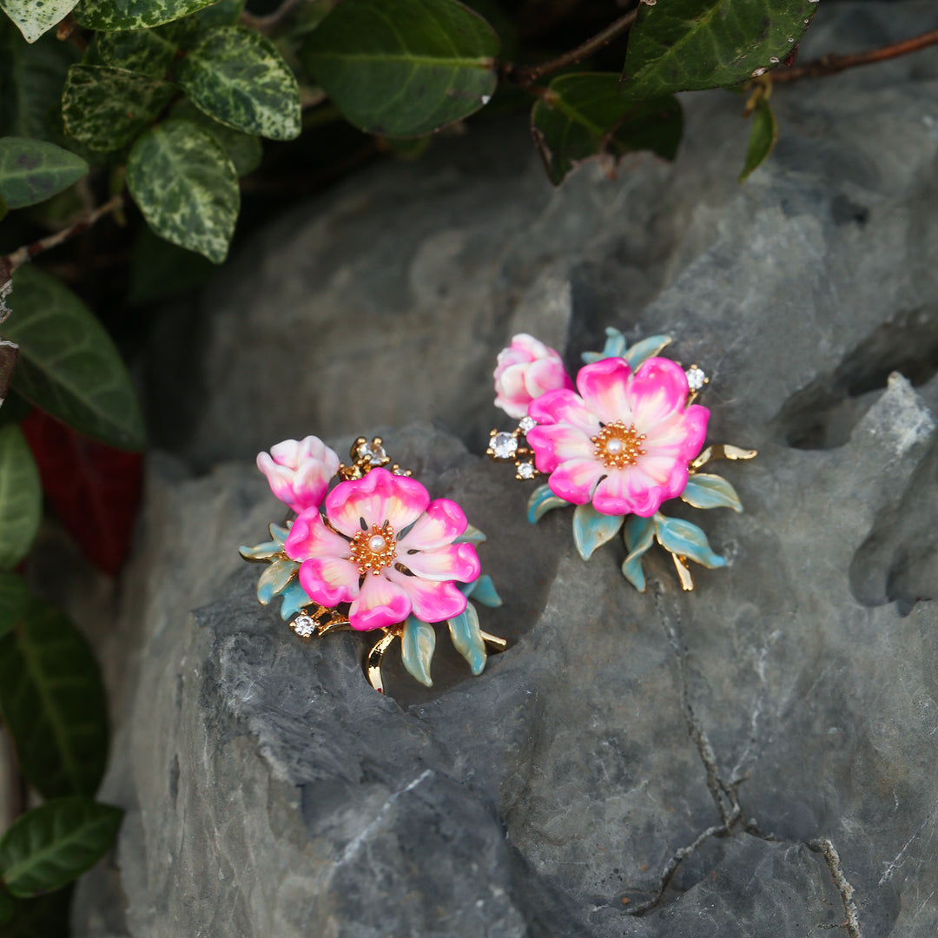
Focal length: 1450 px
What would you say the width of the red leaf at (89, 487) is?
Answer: about 1.7 centimetres
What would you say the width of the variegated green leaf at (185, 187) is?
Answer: about 1.4 centimetres
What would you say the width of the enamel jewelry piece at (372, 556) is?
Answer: about 2.4 centimetres
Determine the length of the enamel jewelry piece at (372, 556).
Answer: about 3.7 centimetres
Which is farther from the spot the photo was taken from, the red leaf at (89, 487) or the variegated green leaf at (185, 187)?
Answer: the red leaf
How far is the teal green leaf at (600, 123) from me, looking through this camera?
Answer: about 20.6 centimetres
